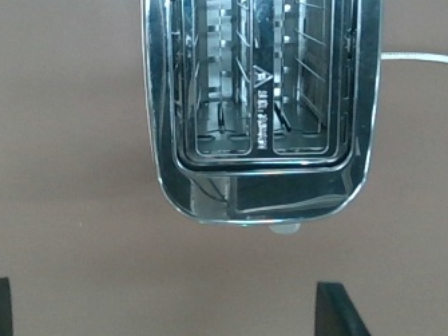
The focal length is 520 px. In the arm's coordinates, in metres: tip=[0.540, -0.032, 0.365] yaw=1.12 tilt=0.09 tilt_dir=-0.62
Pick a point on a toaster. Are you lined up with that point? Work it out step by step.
Toaster: at (262, 36)
Going straight down, the gripper lands at: (188, 136)
Gap right in the picture ≈ 0.050 m
Gap up in the picture ≈ 0.066 m
Picture right, in the arm's axes = (cos(yaw), sin(yaw)) = (cos(1.12), sin(1.12)) = (0.436, 0.900)
Picture up, in the arm's axes = (-sin(yaw), cos(yaw)) = (-0.900, 0.436)
Move = gap right × picture right + gap up × picture up = 0.050 × (0.436, 0.900) + 0.066 × (-0.900, 0.436) = (-0.038, 0.074) m
Goal = tip + move = (0.540, -0.032) + (-0.038, 0.074) = (0.502, 0.042) m
Distance to move = √((-0.038)² + 0.074²) = 0.083 m
Lined up (within 0.02 m)? 0.083 ≥ 0.02, so no
